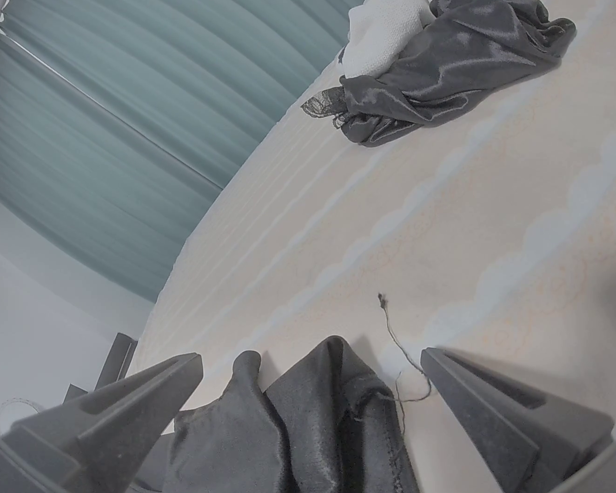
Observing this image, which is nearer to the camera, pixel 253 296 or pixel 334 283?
pixel 334 283

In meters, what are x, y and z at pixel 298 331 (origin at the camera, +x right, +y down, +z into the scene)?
(-0.007, 0.062, 0.170)

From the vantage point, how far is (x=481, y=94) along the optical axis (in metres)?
0.13

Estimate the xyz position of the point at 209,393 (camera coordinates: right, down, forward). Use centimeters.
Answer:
(-10.4, 15.6, 22.2)

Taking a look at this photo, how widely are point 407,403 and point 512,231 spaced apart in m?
0.09

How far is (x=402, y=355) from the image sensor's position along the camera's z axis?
103 mm

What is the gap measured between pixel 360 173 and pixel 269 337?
0.17 metres

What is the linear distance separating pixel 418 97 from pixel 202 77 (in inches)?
58.83

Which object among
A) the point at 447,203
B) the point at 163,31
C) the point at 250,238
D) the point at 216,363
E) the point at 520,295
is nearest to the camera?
the point at 520,295

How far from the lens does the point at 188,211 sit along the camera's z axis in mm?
1679

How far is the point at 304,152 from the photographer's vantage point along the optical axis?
399mm

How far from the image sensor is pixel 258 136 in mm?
1398

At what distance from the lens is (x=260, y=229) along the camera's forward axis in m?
0.36

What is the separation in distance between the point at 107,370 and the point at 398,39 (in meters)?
2.60

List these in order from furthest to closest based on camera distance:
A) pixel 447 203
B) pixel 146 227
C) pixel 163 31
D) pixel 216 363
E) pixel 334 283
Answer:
pixel 146 227, pixel 163 31, pixel 216 363, pixel 334 283, pixel 447 203

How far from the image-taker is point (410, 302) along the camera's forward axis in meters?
0.12

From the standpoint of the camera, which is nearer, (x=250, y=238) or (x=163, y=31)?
(x=250, y=238)

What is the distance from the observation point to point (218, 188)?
5.202 ft

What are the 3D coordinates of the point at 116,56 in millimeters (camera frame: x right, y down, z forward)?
(-1176, -1147, 956)

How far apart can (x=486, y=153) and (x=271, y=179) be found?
41.4 cm

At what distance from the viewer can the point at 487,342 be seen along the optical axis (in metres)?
0.08

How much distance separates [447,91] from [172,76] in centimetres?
160.4

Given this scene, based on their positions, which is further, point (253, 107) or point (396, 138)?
point (253, 107)
